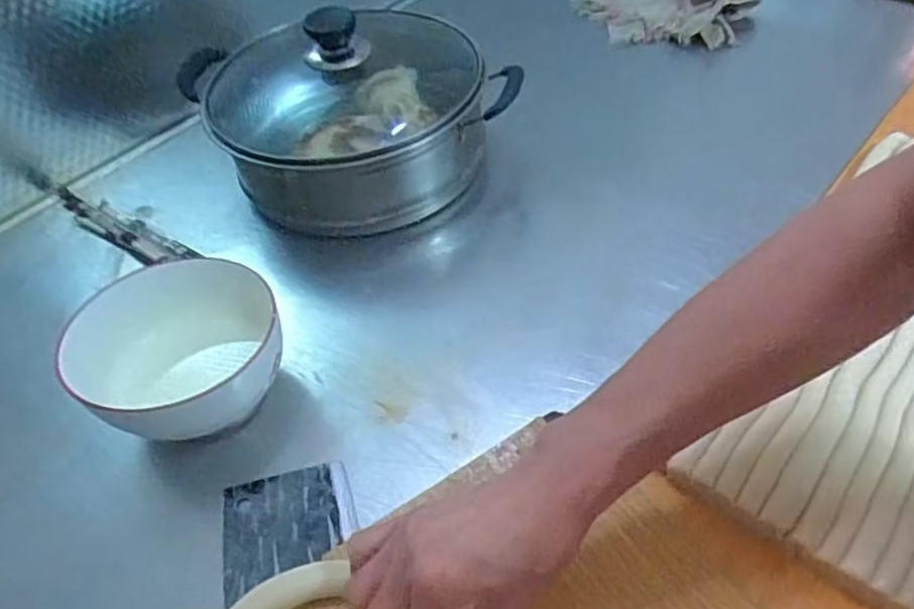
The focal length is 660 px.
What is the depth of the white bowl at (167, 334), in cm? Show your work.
Edges: (55, 354), (282, 354)
Real span ≈ 16.5 cm
Span in the image = 282 - 55 = 227 px
Depth = focal length × real span / span in the image = 660 × 16.5 / 227 = 48.0 cm
